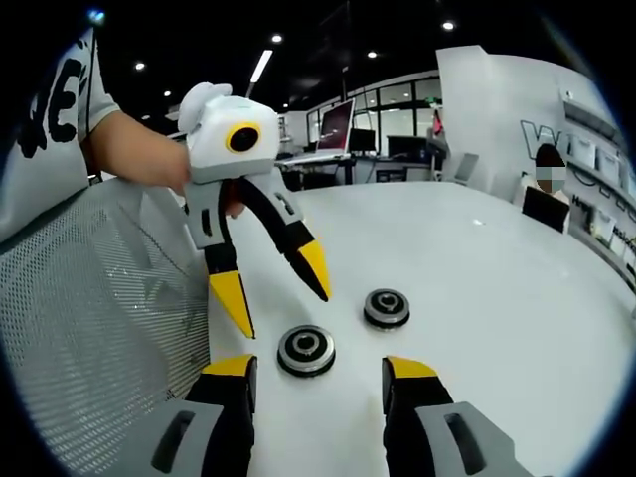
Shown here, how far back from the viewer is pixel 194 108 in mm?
110

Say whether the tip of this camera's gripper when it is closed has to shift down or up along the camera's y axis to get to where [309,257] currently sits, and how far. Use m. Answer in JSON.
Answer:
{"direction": "up", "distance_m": 0.058}

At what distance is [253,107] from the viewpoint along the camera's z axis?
122 mm

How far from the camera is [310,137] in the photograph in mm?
4566

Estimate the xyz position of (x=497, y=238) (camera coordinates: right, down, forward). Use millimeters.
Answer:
(397, -34, 346)

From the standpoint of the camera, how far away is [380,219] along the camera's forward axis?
0.43 metres

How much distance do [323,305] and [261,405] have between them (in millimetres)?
116

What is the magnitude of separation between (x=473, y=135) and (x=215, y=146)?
2527mm

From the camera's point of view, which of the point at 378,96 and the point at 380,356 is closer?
the point at 380,356

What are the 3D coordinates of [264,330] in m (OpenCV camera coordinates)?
(-0.050, 0.071, 0.180)

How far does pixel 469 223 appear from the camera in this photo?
16.46 inches

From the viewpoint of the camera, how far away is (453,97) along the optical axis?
1.53 metres

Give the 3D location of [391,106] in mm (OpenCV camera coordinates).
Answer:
(1288, -2648, 2973)

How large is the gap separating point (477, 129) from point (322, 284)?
8.248 feet

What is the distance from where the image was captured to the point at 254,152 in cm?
14.3

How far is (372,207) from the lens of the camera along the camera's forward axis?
19.88 inches

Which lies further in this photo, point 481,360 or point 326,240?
point 326,240

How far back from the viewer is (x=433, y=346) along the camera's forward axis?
15.2 cm

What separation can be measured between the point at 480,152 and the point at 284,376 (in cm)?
251.5

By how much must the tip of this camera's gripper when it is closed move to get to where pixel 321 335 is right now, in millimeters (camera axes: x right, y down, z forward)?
(-3, 1, 27)

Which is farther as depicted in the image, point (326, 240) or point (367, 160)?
point (367, 160)

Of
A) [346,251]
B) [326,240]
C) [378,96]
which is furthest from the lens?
[378,96]

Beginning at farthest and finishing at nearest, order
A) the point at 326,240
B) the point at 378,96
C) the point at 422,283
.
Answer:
the point at 378,96 > the point at 326,240 > the point at 422,283

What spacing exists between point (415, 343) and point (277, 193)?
179 millimetres

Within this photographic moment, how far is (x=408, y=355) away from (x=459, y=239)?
0.949 ft

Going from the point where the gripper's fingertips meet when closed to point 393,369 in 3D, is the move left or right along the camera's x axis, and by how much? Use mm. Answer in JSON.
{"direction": "right", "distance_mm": 32}

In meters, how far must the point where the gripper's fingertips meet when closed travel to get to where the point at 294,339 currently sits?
0.03
